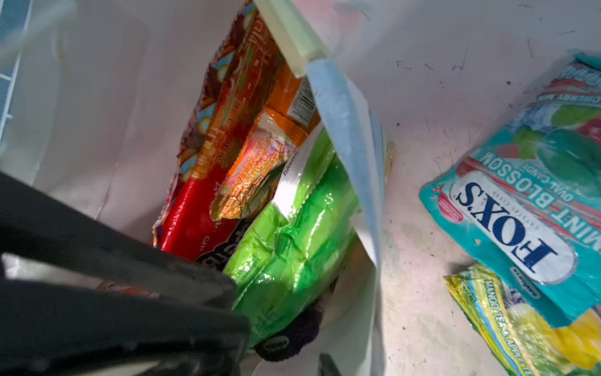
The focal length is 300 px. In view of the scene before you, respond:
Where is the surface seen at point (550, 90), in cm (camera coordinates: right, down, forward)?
(19.4, -7.1, 26.2)

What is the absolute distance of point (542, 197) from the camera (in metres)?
0.237

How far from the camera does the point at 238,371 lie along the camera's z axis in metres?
0.084

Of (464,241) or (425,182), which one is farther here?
(425,182)

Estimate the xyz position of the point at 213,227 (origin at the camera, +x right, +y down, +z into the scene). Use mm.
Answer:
(-64, 27, 215)

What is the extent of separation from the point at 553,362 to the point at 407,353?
103 mm

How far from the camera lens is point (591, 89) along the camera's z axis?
0.243 metres

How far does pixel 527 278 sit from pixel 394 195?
0.120 meters

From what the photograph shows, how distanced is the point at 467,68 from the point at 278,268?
0.874 ft

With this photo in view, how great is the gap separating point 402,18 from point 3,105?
27.07 inches

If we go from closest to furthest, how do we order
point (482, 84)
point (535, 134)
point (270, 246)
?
1. point (270, 246)
2. point (535, 134)
3. point (482, 84)

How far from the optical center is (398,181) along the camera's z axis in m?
0.319

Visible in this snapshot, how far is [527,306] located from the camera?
237 mm

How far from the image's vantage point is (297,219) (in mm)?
160

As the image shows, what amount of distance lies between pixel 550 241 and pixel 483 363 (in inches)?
4.31

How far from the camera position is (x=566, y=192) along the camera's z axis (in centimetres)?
23.0

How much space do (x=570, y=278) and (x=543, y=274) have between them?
0.043 feet

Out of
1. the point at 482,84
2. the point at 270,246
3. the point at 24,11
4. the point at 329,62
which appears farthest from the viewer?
the point at 24,11

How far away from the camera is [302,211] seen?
0.523 ft

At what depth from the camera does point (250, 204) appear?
19.4 centimetres

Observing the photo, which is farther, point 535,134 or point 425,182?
point 425,182

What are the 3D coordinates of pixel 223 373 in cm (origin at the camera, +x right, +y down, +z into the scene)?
(-2.1, 4.7, 8.0)
